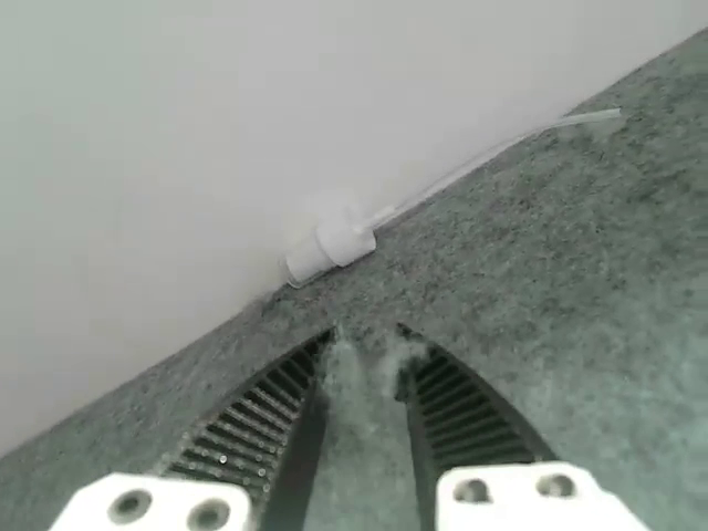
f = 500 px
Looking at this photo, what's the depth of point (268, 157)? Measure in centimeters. 19.9cm
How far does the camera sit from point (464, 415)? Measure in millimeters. 95mm
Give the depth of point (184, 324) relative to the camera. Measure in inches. 9.3in
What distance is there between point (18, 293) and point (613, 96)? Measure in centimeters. 25.3cm
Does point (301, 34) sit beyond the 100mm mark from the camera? Yep
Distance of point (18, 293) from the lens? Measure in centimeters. 21.2cm
